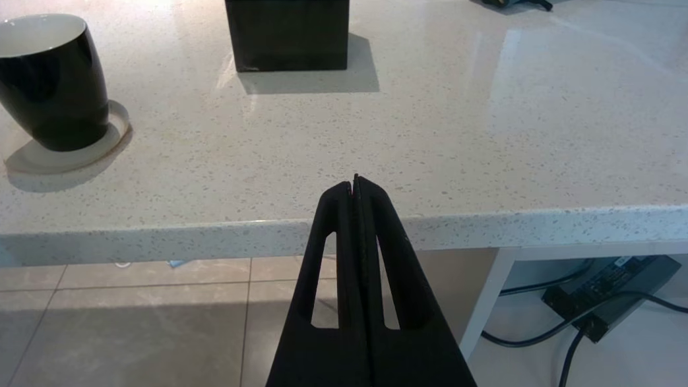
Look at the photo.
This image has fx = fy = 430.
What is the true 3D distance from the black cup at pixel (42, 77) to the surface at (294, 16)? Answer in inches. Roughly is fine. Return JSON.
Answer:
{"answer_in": 10}
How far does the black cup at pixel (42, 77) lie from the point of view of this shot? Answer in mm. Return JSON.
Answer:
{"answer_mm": 313}
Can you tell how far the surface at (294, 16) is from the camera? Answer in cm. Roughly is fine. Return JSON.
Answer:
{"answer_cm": 44}
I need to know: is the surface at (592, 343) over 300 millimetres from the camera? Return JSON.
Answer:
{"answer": true}
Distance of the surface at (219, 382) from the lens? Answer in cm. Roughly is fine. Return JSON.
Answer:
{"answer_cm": 108}
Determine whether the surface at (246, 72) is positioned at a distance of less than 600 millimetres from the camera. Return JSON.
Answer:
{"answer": true}
